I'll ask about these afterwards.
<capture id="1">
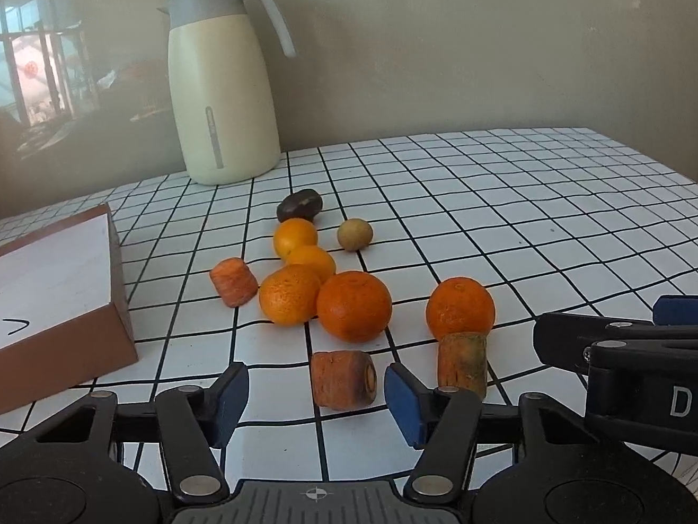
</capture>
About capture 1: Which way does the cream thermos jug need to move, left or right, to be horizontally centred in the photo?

right

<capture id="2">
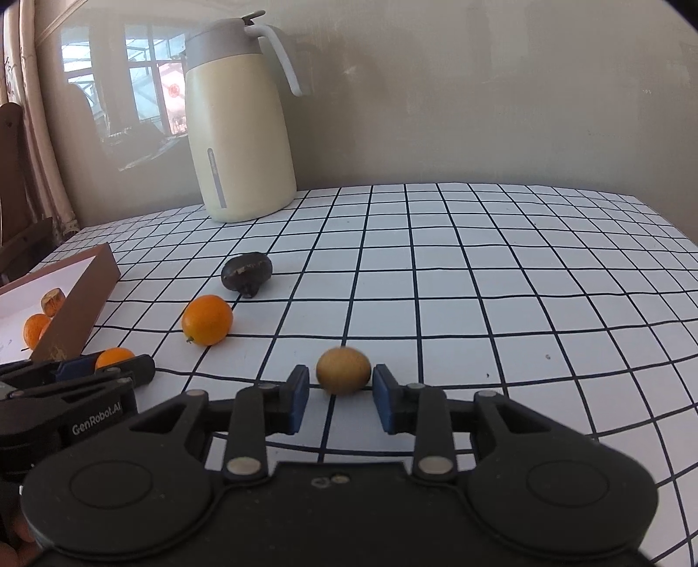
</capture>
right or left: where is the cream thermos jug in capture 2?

left

